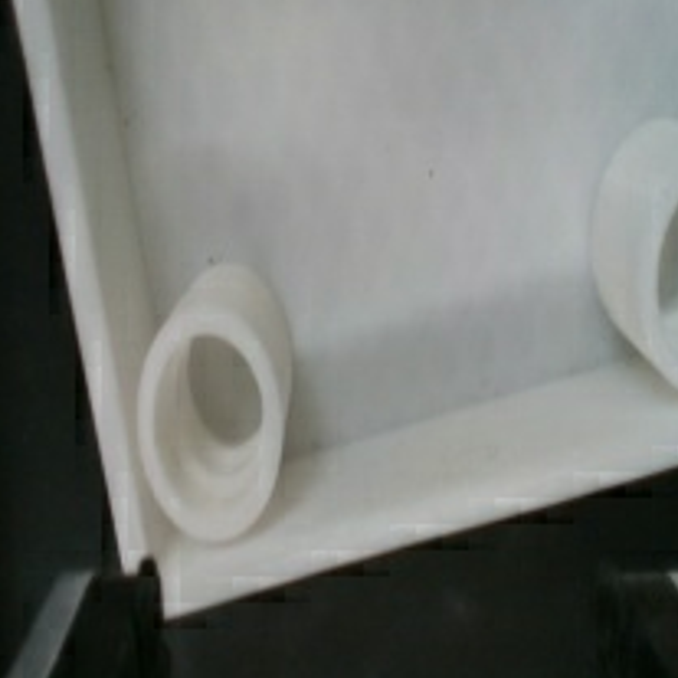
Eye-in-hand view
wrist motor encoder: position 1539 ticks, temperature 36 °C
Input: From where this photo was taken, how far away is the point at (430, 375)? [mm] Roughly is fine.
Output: 139 mm
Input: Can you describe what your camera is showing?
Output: A white panel with raised edges lies on a dark surface, with a hollow white cylinder in its corner and another partly visible at the right edge.
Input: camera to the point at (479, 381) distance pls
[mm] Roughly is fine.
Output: 140 mm
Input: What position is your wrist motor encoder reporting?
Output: 1539 ticks
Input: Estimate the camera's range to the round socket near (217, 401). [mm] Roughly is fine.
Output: 137 mm
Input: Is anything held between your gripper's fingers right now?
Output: No, nothing
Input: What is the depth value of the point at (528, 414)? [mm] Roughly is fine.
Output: 133 mm
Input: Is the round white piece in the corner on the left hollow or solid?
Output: Hollow
